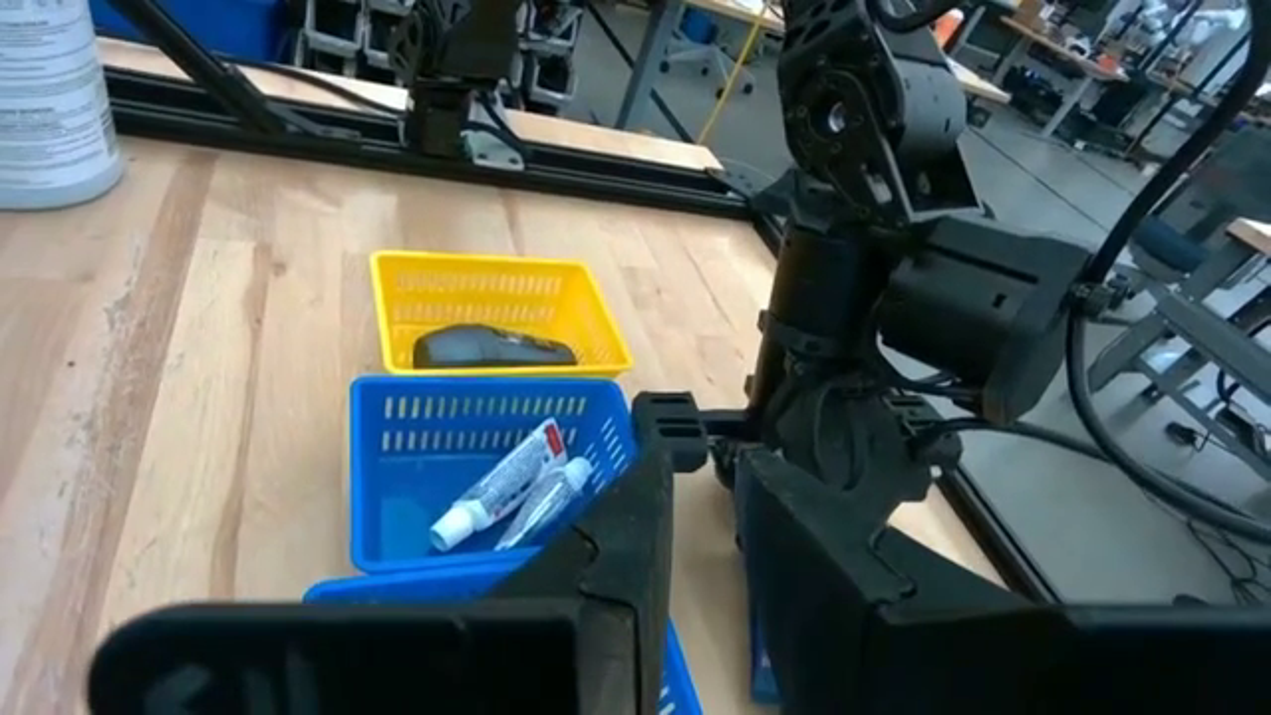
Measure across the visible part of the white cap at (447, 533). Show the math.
Actual size ≈ 2.4 cm
Endpoints: (434, 547), (469, 512)
Size in pixels = √((469 - 434)² + (547 - 512)²) = 49 px
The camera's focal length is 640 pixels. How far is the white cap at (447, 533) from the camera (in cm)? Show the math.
Depth = focal length × actual size / size in pixels = 640 × 2.4 / 49 = 31.3 cm
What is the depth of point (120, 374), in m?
0.353
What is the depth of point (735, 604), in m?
0.379
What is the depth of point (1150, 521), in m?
2.178
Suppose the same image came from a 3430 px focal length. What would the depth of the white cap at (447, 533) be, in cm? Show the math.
Depth = focal length × actual size / size in pixels = 3430 × 2.4 / 49 = 168.0 cm
